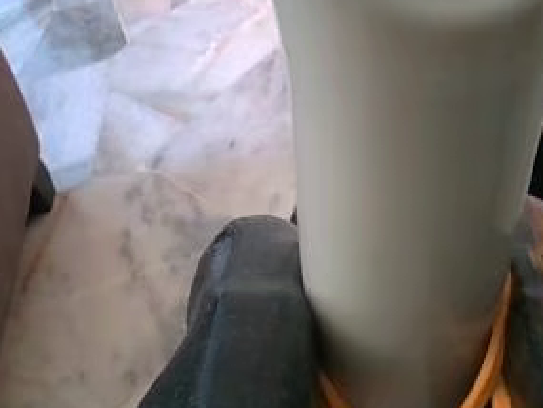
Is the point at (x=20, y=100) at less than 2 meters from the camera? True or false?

True.

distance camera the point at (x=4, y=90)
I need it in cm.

112.4 centimeters.

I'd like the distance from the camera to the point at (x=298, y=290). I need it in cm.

7.7 centimeters.

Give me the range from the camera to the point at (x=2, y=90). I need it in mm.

1125 millimeters.

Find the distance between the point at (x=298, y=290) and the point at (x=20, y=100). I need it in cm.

117.3 centimeters.

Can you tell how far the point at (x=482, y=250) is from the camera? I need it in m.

0.067 meters.

